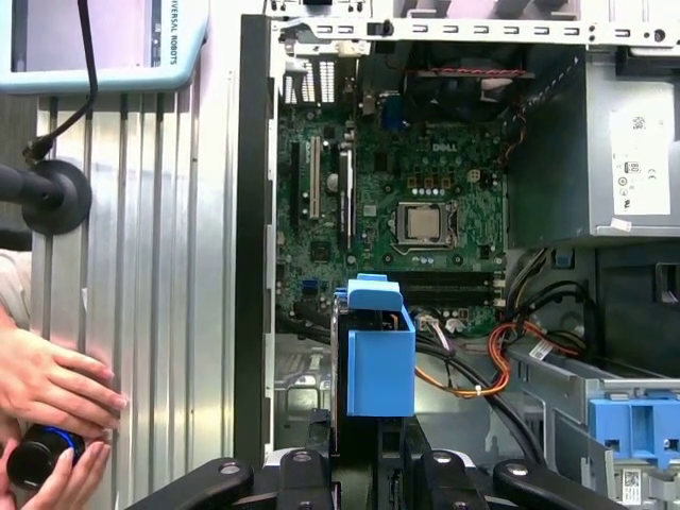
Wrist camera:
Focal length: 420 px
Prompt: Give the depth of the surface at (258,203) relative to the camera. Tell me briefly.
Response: The surface at (258,203) sits 29.1 cm from the camera.

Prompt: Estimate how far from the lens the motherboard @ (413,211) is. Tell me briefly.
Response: The camera is separated from the motherboard @ (413,211) by 44.4 cm.

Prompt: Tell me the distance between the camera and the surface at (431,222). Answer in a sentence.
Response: Along the camera's viewing axis, the surface at (431,222) is 44.4 cm out.

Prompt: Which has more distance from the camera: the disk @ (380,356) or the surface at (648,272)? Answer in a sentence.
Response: In this photo, of the surface at (648,272) and the disk @ (380,356), the more distant one is the surface at (648,272).

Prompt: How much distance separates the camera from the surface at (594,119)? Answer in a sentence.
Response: In camera coordinates, the surface at (594,119) has a depth of 31.3 cm.

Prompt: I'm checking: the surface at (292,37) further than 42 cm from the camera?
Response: no

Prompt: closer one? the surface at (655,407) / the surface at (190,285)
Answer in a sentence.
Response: Of the two, the surface at (655,407) and the surface at (190,285), the one nearest the camera is the surface at (655,407).

